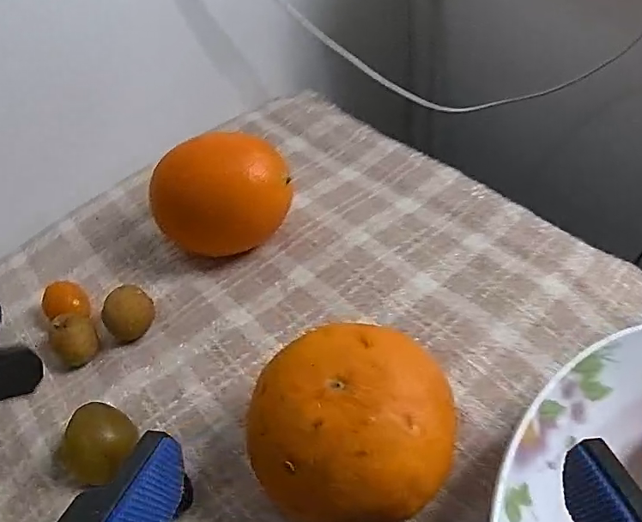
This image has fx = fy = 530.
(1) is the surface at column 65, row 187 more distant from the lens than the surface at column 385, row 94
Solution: no
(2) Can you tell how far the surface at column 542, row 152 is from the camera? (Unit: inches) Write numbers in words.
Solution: sixteen inches
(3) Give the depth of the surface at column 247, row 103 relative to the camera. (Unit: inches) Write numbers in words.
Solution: sixteen inches
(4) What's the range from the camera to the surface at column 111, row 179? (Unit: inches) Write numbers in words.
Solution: fourteen inches
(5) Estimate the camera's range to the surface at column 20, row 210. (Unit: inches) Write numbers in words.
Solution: twelve inches
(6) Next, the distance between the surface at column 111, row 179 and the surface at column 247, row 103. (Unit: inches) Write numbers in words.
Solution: five inches
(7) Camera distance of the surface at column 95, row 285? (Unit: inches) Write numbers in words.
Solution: eleven inches
